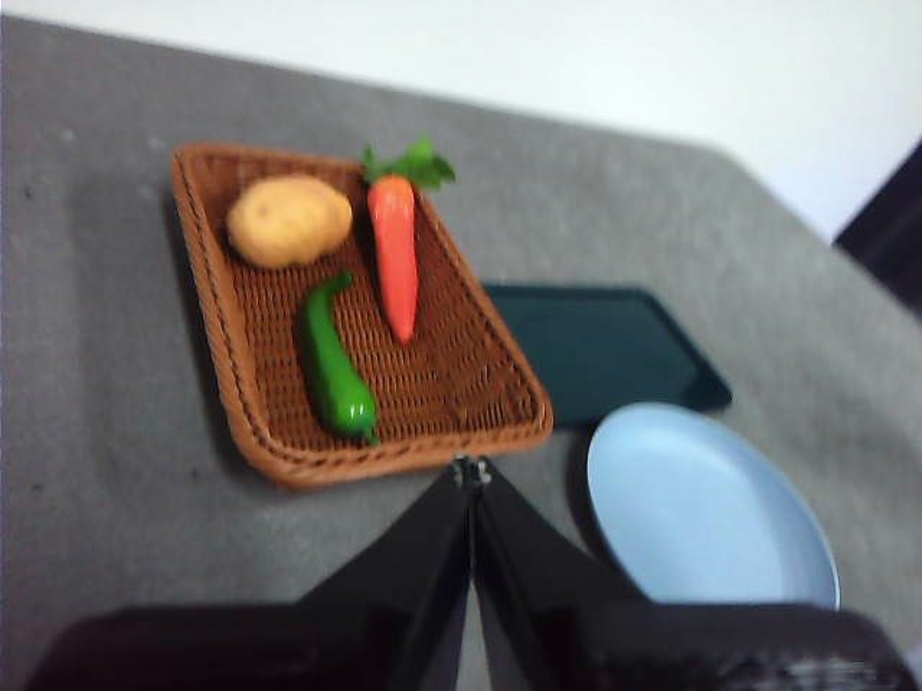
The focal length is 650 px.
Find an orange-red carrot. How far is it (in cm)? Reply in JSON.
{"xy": [394, 251], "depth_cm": 49.3}
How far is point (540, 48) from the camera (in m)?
0.871
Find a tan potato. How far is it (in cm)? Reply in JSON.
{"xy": [287, 220], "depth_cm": 45.4}
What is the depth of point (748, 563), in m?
0.480
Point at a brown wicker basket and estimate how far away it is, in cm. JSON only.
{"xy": [229, 360], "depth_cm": 35.0}
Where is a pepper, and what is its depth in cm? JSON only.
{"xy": [333, 366], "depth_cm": 40.0}
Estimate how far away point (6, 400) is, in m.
0.352
